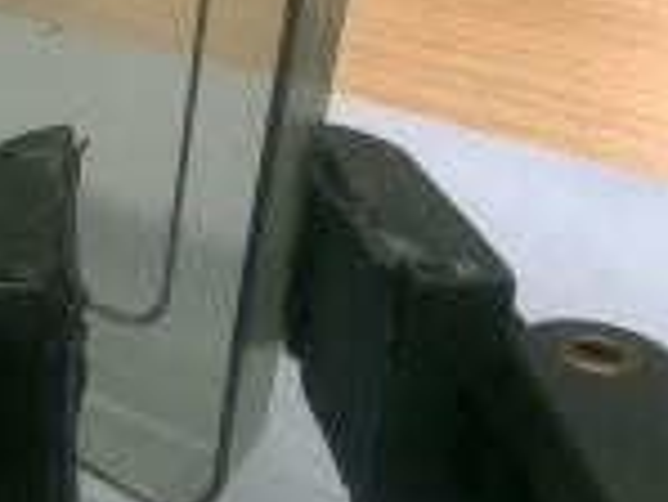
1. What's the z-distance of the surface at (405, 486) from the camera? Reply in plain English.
The distance from the camera to the surface at (405, 486) is 8.4 centimeters.
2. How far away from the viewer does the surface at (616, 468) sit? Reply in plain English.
The z-distance from the camera to the surface at (616, 468) is 6.9 centimeters.
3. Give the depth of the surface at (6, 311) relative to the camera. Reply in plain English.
The camera is separated from the surface at (6, 311) by 7.2 centimeters.
